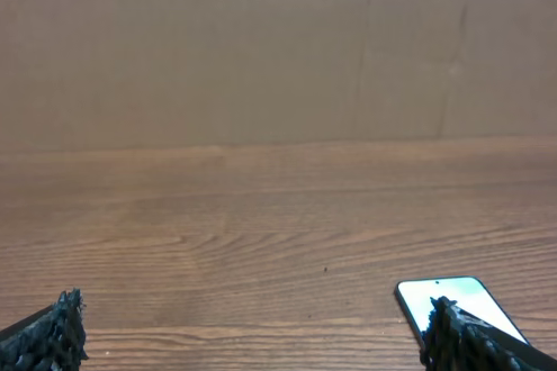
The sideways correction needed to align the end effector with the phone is 17.6 cm right.
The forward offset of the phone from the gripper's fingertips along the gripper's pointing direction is 17.1 cm.
